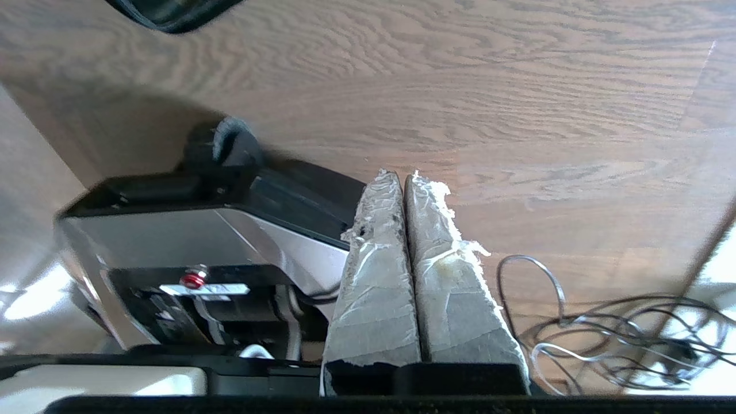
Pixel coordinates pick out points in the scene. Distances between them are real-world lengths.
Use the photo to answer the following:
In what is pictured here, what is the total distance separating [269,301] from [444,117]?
1.240ft

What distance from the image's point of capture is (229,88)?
572 millimetres

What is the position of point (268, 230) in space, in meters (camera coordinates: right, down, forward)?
(-0.111, 0.022, 0.408)

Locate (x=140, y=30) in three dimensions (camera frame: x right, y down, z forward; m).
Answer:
(-0.327, -0.259, 0.526)

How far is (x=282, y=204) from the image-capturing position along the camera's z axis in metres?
0.42

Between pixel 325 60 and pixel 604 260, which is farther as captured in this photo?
pixel 604 260

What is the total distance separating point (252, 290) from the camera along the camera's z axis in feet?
1.69

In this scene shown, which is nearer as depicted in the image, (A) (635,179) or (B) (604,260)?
(A) (635,179)

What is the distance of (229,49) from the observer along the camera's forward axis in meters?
0.53

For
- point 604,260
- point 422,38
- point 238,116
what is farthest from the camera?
point 604,260

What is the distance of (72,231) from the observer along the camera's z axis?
1.459 feet

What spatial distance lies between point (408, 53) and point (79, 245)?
0.49m

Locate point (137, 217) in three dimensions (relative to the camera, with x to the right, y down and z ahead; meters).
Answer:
(-0.257, 0.007, 0.410)

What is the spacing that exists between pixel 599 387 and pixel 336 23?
1.14 m

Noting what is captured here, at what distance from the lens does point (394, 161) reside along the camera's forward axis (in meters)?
0.63

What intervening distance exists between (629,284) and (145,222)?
891mm

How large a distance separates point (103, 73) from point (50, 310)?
3.104 ft

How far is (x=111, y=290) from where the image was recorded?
21.05 inches

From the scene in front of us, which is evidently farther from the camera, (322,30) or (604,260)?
(604,260)

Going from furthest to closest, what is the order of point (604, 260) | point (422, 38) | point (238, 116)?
point (604, 260), point (238, 116), point (422, 38)

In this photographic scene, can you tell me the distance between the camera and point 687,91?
1.635 ft

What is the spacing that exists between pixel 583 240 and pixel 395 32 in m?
0.52

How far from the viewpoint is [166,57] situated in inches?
21.62
